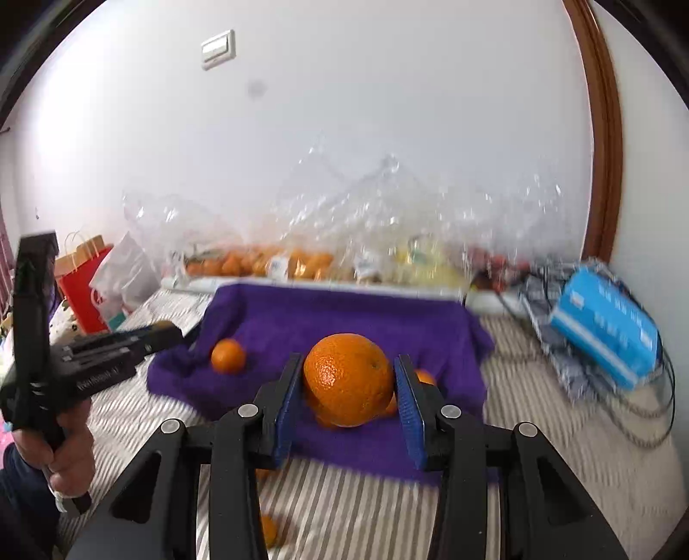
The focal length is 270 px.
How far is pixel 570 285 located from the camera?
0.750ft

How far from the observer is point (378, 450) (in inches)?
6.38

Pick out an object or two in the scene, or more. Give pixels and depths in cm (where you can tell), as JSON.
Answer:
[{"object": "blue box", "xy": [602, 318]}, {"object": "loose orange", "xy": [269, 530]}, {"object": "small orange", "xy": [227, 356], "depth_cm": 26.6}, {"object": "red paper bag", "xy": [85, 288]}, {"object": "large orange", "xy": [348, 379], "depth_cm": 9.7}]

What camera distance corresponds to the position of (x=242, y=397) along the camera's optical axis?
0.247m

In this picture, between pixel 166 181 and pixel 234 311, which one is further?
pixel 166 181

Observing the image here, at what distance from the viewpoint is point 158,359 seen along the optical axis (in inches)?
9.74

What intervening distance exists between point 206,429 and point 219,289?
0.347m

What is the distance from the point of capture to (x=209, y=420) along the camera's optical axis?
225 millimetres

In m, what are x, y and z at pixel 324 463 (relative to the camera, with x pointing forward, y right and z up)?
(0.188, -0.021, -0.142)

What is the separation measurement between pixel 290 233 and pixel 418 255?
23.2cm

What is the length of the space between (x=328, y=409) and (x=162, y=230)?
438mm

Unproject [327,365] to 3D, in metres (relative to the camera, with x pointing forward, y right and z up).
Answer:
(0.102, -0.009, -0.028)

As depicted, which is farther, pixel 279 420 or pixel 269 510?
pixel 269 510

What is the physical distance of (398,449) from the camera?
15.9cm

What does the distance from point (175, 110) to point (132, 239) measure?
335mm

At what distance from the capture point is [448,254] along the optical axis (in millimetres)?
357

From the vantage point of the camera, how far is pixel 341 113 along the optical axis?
396mm
